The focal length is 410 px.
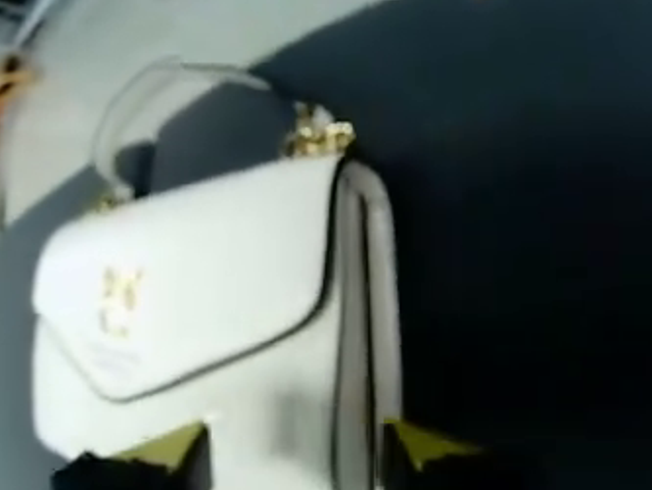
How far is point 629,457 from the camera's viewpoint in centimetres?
10.8

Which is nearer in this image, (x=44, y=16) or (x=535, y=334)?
(x=535, y=334)

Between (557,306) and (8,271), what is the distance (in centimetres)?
49.8

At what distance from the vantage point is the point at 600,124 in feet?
0.420

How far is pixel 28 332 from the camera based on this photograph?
32.9 centimetres

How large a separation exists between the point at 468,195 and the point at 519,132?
0.106 ft

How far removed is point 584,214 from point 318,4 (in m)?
1.268

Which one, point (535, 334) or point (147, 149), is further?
point (147, 149)

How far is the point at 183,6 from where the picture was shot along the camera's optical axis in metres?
1.487

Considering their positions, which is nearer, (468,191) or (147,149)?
(468,191)

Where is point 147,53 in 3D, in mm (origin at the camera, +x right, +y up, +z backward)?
(-752, 841, -1557)

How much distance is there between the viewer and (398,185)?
0.546 feet

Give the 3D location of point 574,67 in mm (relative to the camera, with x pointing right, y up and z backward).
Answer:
(99, 71, -133)

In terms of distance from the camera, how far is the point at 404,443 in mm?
90

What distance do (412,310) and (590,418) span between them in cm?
8.2

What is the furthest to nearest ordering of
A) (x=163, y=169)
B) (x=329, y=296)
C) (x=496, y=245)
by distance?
(x=163, y=169) > (x=496, y=245) > (x=329, y=296)

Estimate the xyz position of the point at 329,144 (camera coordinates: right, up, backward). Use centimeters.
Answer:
(0.2, 4.3, -17.5)

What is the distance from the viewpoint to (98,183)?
277 mm

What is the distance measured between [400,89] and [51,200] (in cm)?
31.9

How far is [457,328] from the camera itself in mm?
149

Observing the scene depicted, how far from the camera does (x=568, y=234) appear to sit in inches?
5.20

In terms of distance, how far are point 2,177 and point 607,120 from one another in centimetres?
333.5

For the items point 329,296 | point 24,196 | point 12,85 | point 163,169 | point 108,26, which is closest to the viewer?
point 329,296
